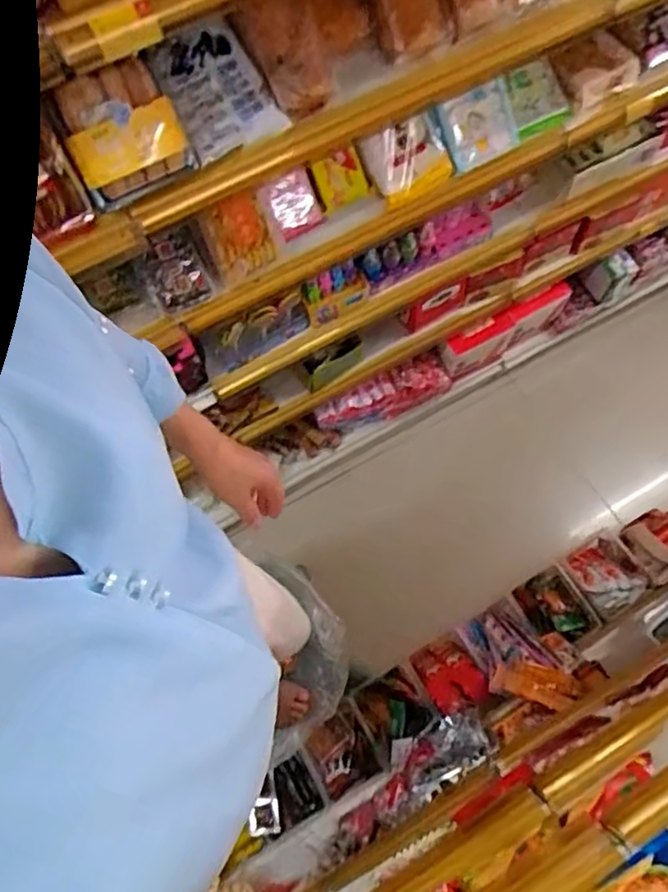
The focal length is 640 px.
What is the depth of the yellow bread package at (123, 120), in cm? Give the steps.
Endpoints: (96, 71), (147, 188)
Actual span ≈ 15.8 cm
Span in pixels = sqrt((147 - 96)^2 + (188 - 71)^2) = 128 px
Distance = focal length * actual span / span in pixels = 640 * 15.8 / 128 = 79.0 cm
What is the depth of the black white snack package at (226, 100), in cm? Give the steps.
Endpoints: (184, 25), (247, 145)
Actual span ≈ 18.0 cm
Span in pixels = sqrt((247 - 184)^2 + (145 - 25)^2) = 136 px
Distance = focal length * actual span / span in pixels = 640 * 18.0 / 136 = 84.7 cm
